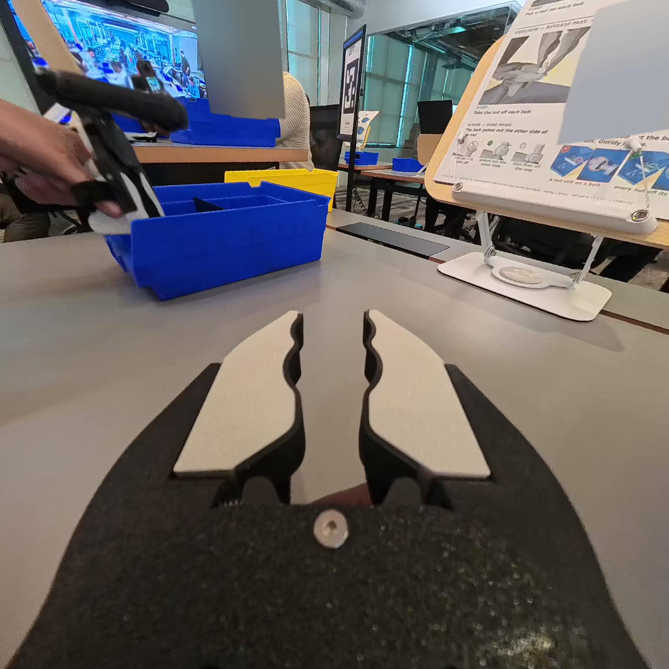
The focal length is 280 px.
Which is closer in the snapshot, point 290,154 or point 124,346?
point 124,346

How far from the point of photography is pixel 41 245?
49.9 centimetres

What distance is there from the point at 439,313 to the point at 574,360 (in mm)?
147

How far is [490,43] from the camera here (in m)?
4.886

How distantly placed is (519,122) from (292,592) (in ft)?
1.668

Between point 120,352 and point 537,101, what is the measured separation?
1.846 ft

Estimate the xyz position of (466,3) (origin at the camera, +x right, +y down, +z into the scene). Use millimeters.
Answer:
(1830, -4590, 3894)

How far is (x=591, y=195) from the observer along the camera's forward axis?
309 millimetres

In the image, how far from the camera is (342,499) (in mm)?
172

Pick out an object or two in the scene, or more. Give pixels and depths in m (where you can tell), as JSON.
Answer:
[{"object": "yellow bin", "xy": [289, 179]}, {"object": "white stand", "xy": [525, 282], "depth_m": 0.437}, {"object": "black divider", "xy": [208, 205]}, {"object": "instruction sheet", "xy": [536, 119], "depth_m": 0.351}, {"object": "blue bin", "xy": [231, 239], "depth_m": 0.372}, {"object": "grey table", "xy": [398, 300], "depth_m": 0.392}]

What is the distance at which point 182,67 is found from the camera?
9.842 feet

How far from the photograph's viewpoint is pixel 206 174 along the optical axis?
732 mm

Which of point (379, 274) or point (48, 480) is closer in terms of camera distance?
point (48, 480)

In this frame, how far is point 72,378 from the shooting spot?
9.57 inches

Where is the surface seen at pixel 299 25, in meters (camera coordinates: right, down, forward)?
(-0.601, -5.246, 4.772)

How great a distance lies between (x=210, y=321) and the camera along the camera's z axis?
12.85 inches

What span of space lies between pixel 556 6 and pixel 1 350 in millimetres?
741
